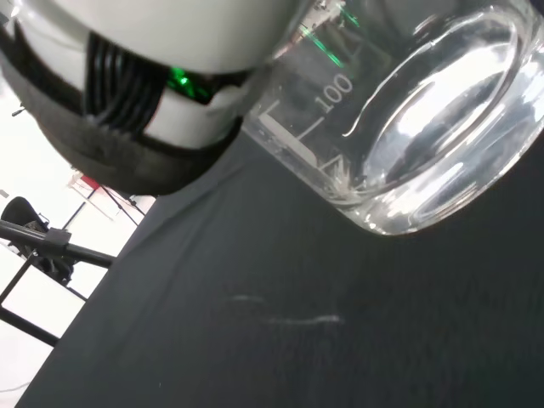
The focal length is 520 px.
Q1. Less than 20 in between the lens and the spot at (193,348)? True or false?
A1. true

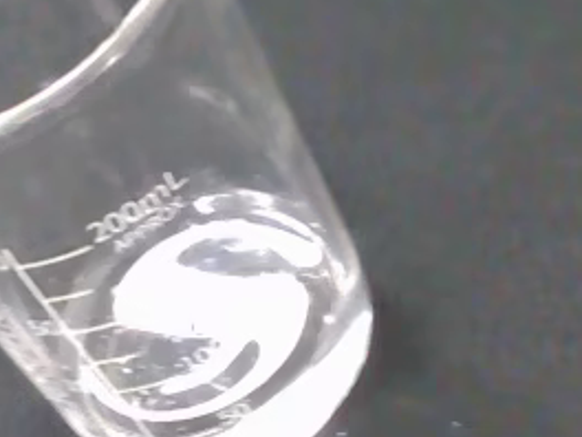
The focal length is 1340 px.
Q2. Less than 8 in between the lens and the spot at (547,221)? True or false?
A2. false

